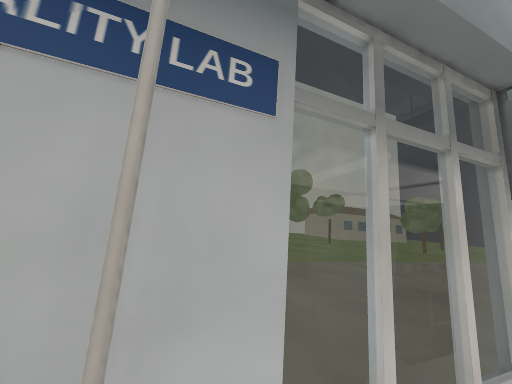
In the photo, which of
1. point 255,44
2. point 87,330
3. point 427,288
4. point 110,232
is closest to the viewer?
point 110,232

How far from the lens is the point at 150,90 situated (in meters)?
0.24

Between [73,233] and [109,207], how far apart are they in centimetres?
5.8

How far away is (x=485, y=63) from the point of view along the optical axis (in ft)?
3.36

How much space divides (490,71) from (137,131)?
5.909 ft

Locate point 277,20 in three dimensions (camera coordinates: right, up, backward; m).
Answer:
(0.054, 0.428, -0.472)

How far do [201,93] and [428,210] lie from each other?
84.847ft

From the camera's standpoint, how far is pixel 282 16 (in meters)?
0.48

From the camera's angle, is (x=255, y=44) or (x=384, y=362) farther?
(x=384, y=362)

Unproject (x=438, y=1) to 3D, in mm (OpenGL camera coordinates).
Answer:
(740, 772, -766)

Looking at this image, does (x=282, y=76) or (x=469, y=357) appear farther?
(x=469, y=357)

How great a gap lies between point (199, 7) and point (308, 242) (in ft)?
78.97

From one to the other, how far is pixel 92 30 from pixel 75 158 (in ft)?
0.75

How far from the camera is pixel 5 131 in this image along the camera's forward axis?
10.88 inches

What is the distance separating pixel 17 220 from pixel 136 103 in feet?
0.81

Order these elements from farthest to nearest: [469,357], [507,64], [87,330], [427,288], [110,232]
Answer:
[427,288], [507,64], [469,357], [87,330], [110,232]

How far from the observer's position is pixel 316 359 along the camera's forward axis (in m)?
2.86

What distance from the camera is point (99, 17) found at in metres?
0.33

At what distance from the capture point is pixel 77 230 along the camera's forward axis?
11.41 inches

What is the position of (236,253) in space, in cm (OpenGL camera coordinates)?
(-3.8, -11.9, -36.6)

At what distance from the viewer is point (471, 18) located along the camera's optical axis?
84.3cm

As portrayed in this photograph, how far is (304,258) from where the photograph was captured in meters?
11.52

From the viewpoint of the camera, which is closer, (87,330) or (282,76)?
(87,330)
